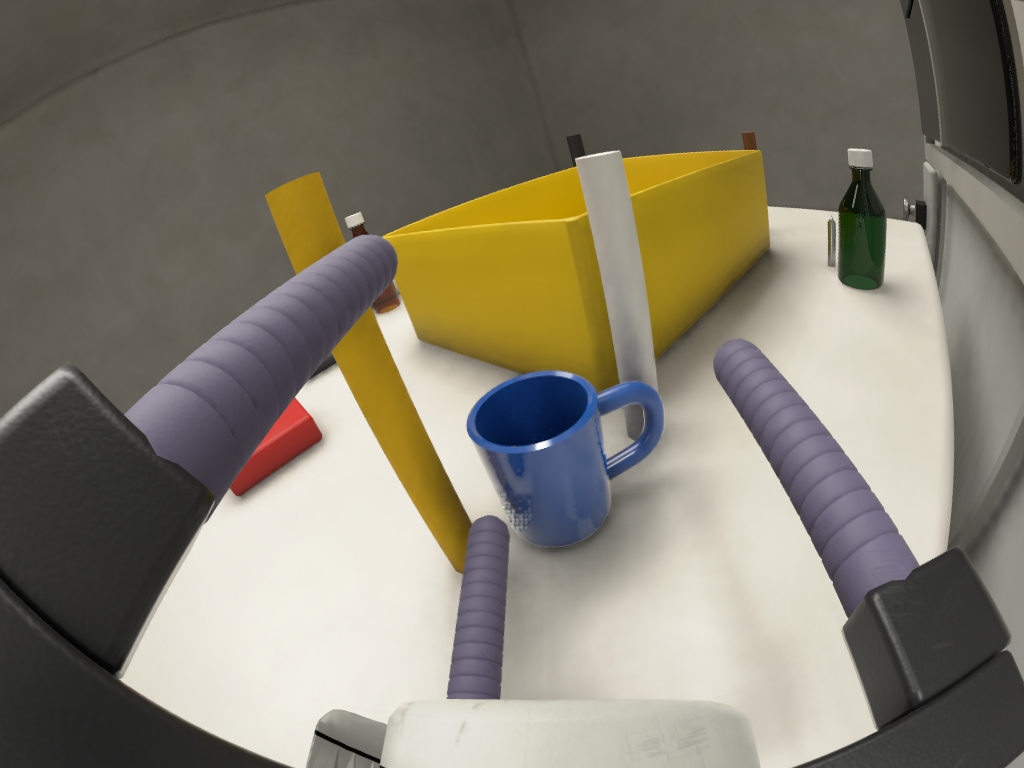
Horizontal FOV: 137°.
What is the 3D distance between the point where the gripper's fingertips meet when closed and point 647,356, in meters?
0.10

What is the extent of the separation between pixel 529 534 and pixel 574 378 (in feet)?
0.26

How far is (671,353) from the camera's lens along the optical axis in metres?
0.33

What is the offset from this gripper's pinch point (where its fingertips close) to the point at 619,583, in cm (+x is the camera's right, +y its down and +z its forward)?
(4.1, 8.7, 3.5)

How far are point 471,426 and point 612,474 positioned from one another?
0.263ft

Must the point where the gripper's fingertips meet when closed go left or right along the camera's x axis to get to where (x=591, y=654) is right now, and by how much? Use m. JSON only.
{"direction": "right", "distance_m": 0.025}

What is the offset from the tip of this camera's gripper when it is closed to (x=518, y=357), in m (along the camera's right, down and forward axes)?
(-0.003, -0.025, 0.204)

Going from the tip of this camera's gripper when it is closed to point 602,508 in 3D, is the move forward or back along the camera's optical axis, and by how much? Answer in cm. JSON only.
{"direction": "forward", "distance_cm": 5.8}

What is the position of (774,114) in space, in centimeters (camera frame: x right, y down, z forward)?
(266.3, -273.4, 315.5)

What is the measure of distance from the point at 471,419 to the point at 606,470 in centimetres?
6.9

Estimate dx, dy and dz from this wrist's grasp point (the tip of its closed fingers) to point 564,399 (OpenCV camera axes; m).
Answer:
(0.018, 0.005, 0.071)

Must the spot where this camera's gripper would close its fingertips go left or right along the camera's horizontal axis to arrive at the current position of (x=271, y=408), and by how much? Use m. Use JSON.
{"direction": "left", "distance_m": 0.042}

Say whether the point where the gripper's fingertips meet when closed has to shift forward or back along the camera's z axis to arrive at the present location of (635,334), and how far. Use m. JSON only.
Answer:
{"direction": "forward", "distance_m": 0.073}

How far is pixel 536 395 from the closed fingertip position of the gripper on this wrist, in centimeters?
7.6

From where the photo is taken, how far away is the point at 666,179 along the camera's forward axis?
20.81 inches

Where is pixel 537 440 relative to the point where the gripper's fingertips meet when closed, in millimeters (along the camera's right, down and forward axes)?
(6, 27, 90)

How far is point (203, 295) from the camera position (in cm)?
318.0

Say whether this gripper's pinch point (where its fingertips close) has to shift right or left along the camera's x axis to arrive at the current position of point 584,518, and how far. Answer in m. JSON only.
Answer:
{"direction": "right", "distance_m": 0.026}

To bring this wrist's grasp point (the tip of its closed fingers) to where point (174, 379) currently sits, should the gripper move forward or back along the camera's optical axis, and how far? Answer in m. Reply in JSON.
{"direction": "back", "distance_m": 0.099}

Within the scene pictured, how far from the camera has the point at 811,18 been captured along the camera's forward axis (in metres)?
2.22
